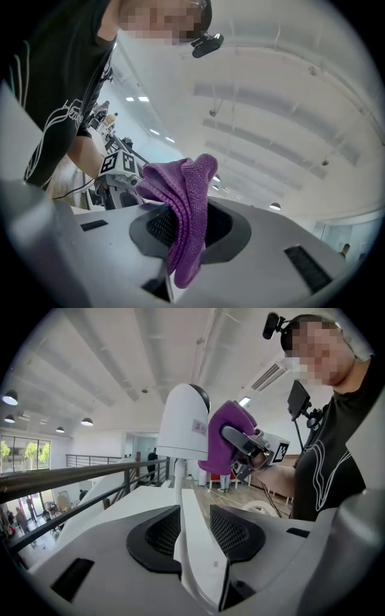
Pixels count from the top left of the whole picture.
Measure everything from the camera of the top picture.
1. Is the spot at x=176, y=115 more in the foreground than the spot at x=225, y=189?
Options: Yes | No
Yes
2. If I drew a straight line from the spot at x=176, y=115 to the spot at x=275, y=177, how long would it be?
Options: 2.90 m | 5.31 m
5.31 m
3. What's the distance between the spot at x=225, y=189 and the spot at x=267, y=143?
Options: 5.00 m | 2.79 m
5.00 m
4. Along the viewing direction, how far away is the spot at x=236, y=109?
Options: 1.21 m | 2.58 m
2.58 m
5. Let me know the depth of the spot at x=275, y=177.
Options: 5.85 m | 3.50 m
3.50 m
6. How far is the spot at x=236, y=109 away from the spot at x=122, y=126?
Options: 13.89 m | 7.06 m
7.06 m
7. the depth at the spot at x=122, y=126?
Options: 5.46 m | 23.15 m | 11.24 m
5.46 m
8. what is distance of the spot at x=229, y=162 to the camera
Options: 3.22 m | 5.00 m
5.00 m
